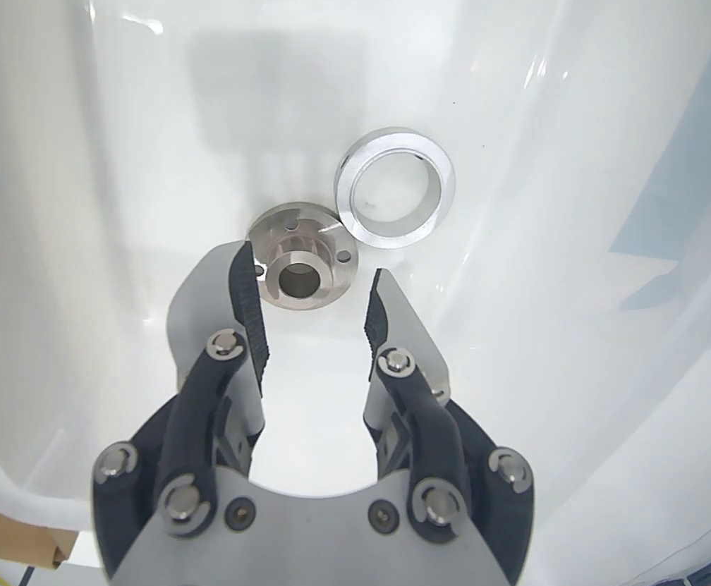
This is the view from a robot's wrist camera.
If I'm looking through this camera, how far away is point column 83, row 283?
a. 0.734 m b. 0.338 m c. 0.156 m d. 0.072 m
c.

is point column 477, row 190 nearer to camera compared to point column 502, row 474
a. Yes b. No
b.

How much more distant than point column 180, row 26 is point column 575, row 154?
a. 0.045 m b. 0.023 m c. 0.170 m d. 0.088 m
a.

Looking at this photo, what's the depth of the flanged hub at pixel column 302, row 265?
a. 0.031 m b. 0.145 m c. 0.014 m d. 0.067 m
b.

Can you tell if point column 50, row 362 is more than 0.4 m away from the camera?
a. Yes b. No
b.

